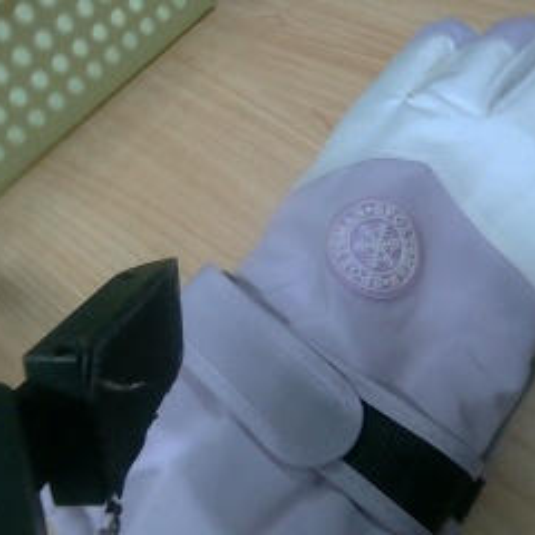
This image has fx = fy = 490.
**With y pointing up, when moving the mouse from the glove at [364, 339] to the round snowflake badge, is the vertical offset negative or positive?**
positive

**Scanning the photo from top to bottom, do you reach the round snowflake badge after the glove?**
no

